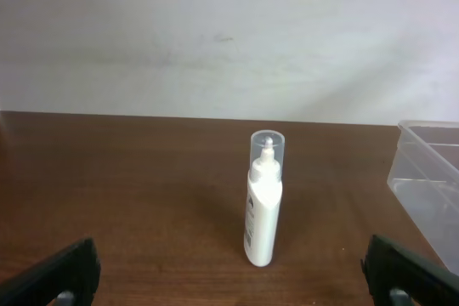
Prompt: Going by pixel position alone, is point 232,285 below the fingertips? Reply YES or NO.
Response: YES.

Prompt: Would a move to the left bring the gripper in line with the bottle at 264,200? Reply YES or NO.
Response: NO.

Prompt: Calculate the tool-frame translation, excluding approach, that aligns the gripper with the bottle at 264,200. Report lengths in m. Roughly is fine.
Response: right: 0.03, down: 0.07

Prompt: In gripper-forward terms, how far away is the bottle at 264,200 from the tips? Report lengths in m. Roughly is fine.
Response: 0.13

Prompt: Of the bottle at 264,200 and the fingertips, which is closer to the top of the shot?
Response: The bottle at 264,200.

